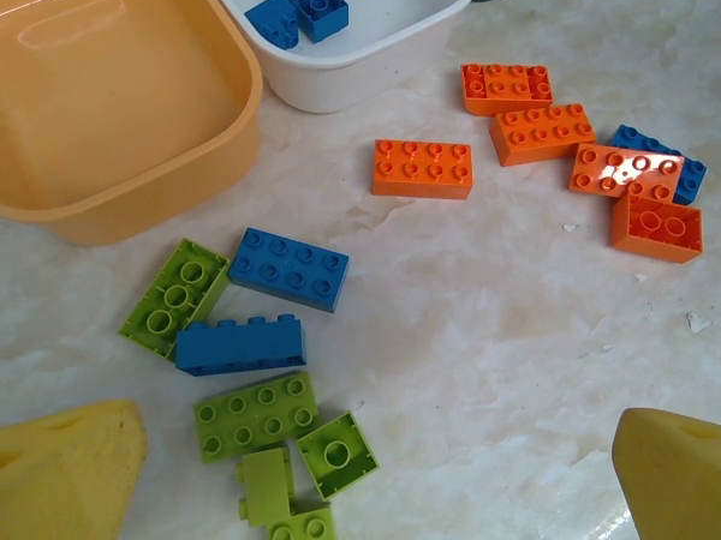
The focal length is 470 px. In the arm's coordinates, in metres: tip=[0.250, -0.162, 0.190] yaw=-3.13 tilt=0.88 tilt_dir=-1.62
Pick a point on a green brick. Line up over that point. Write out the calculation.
Green brick: at (190, 282)
Where the gripper would land: (355, 450)
Offset right in the picture ~ -0.095 m
Offset up in the picture ~ 0.086 m
Picture right, in the arm's axes = (cos(yaw), sin(yaw)) = (cos(-3.13), sin(-3.13)) = (-1.000, -0.012)
Picture up, in the arm's axes = (-sin(yaw), cos(yaw)) = (0.012, -1.000)
Move = offset right * picture right + offset up * picture up = -0.095 * (-1.000, -0.012) + 0.086 * (0.012, -1.000) = (0.096, -0.085) m
Goal = tip + move = (0.250, -0.162) + (0.096, -0.085) = (0.346, -0.247) m
Distance to move = sqrt(0.096**2 + (-0.085)**2) = 0.128 m
Lined up before the move (within 0.02 m)? 0.128 >= 0.02, so no
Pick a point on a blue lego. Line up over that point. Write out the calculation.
Blue lego: at (273, 264)
Where the gripper would land: (355, 450)
Offset right in the picture ~ -0.050 m
Offset up in the picture ~ 0.098 m
Picture right, in the arm's axes = (cos(yaw), sin(yaw)) = (cos(-3.13), sin(-3.13)) = (-1.000, -0.012)
Picture up, in the arm's axes = (-sin(yaw), cos(yaw)) = (0.012, -1.000)
Move = offset right * picture right + offset up * picture up = -0.050 * (-1.000, -0.012) + 0.098 * (0.012, -1.000) = (0.051, -0.097) m
Goal = tip + move = (0.250, -0.162) + (0.051, -0.097) = (0.301, -0.259) m
Distance to move = sqrt(0.051**2 + (-0.097)**2) = 0.110 m
Lined up before the move (within 0.02 m)? 0.110 >= 0.02, so no
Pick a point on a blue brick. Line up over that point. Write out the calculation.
Blue brick: at (260, 345)
Where the gripper would land: (355, 450)
Offset right in the picture ~ -0.051 m
Offset up in the picture ~ 0.050 m
Picture right, in the arm's axes = (cos(yaw), sin(yaw)) = (cos(-3.13), sin(-3.13)) = (-1.000, -0.012)
Picture up, in the arm's axes = (-sin(yaw), cos(yaw)) = (0.012, -1.000)
Move = offset right * picture right + offset up * picture up = -0.051 * (-1.000, -0.012) + 0.050 * (0.012, -1.000) = (0.052, -0.049) m
Goal = tip + move = (0.250, -0.162) + (0.052, -0.049) = (0.302, -0.211) m
Distance to move = sqrt(0.052**2 + (-0.049)**2) = 0.071 m
Lined up before the move (within 0.02 m)? 0.071 >= 0.02, so no
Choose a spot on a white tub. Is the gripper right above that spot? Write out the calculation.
White tub: at (404, 5)
Where the gripper would land: (355, 450)
Offset right in the picture ~ 0.031 m
Offset up in the picture ~ 0.330 m
Picture right, in the arm's axes = (cos(yaw), sin(yaw)) = (cos(-3.13), sin(-3.13)) = (-1.000, -0.012)
Picture up, in the arm's axes = (-sin(yaw), cos(yaw)) = (0.012, -1.000)
Move = offset right * picture right + offset up * picture up = 0.031 * (-1.000, -0.012) + 0.330 * (0.012, -1.000) = (-0.027, -0.330) m
Goal = tip + move = (0.250, -0.162) + (-0.027, -0.330) = (0.223, -0.492) m
Distance to move = sqrt((-0.027)**2 + (-0.330)**2) = 0.331 m
Lined up (within 0.02 m)? 0.331 >= 0.02, so no
